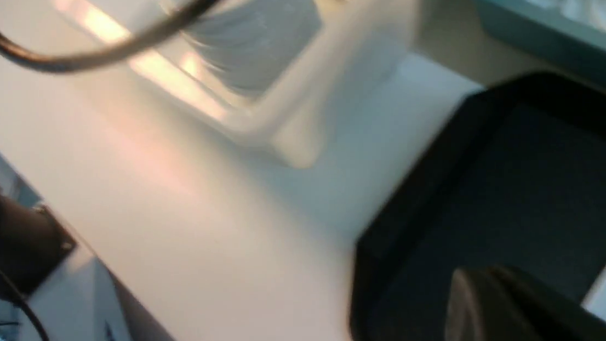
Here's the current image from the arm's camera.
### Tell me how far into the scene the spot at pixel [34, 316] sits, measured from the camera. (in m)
Depth: 0.525 meters.

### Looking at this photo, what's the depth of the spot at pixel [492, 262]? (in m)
Estimated at 0.408 meters.

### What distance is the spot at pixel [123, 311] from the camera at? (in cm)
I'd say 51.7 centimeters.

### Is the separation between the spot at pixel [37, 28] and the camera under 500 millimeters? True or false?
false

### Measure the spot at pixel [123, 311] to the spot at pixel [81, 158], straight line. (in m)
I get 0.193 meters.

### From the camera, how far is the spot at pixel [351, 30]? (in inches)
About 14.8 inches.

